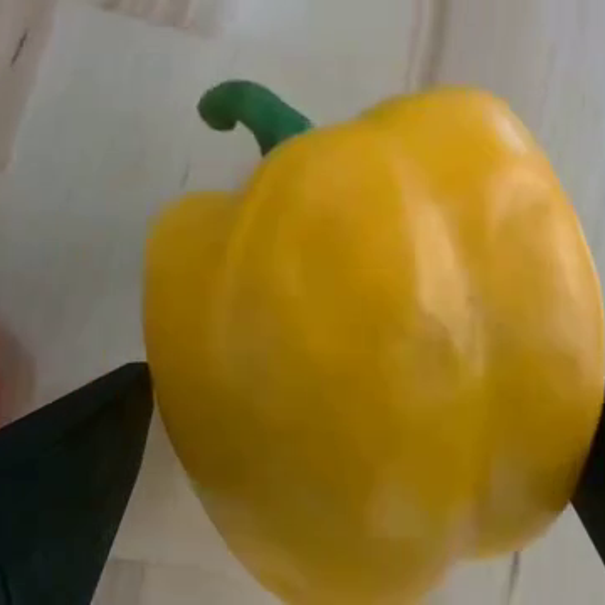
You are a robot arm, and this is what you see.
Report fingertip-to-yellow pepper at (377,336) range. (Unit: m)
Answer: Distance is 0.042 metres.
